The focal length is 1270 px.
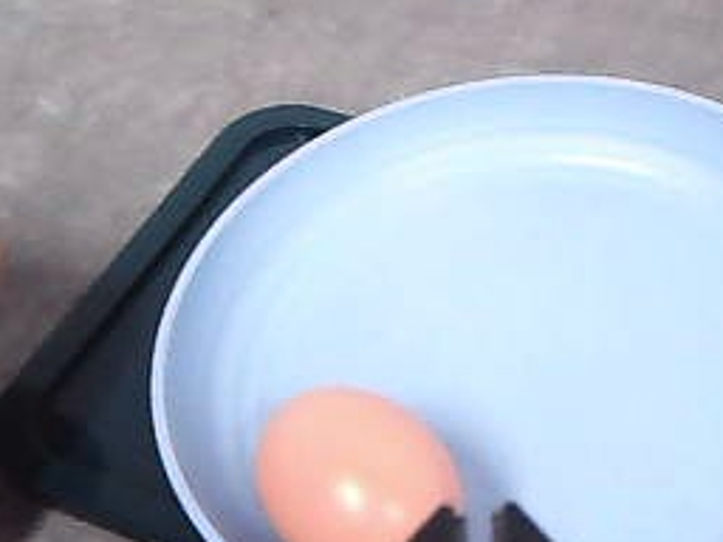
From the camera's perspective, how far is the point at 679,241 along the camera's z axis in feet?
1.211

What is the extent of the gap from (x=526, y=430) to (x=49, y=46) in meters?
0.264

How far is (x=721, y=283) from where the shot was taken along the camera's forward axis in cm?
35.6

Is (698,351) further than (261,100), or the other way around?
(261,100)

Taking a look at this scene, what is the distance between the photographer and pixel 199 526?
0.997ft

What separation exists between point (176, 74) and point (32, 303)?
0.114 meters

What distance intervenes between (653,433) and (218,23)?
0.253 m

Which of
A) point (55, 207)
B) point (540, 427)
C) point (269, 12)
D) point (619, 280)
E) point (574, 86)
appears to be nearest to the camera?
point (540, 427)

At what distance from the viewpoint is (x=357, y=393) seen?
1.019 ft

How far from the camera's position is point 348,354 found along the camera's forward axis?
0.364m

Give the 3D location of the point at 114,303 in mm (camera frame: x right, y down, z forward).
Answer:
(-74, 10, 391)

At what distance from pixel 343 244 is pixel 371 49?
4.53 inches

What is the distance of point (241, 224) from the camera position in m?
0.376

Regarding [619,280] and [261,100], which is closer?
[619,280]

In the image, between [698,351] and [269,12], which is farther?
[269,12]

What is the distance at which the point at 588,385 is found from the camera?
0.345 meters

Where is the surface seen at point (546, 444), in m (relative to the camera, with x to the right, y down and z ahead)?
(0.049, 0.046, 0.335)

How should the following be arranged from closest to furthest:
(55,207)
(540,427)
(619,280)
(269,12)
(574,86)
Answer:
(540,427)
(619,280)
(574,86)
(55,207)
(269,12)

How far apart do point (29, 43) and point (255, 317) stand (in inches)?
7.71

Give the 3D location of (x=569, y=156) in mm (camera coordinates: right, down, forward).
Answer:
(65, -36, 394)

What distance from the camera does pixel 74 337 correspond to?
1.261 ft

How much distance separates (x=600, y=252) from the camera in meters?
0.373

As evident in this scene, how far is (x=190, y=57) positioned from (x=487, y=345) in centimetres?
19.0
